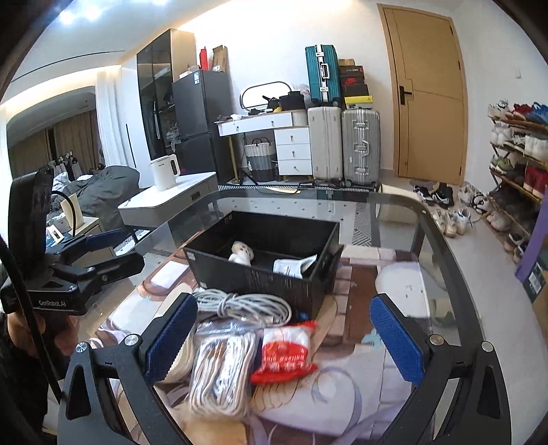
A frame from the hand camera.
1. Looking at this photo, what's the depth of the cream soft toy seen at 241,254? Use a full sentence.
The cream soft toy seen at 241,254 sits 30.7 cm from the camera.
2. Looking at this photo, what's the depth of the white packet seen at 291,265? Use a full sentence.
The white packet seen at 291,265 sits 29.4 cm from the camera.
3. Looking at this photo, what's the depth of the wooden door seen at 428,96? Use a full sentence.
The wooden door seen at 428,96 sits 143.8 cm from the camera.
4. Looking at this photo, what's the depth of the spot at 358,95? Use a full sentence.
The spot at 358,95 sits 148.7 cm from the camera.
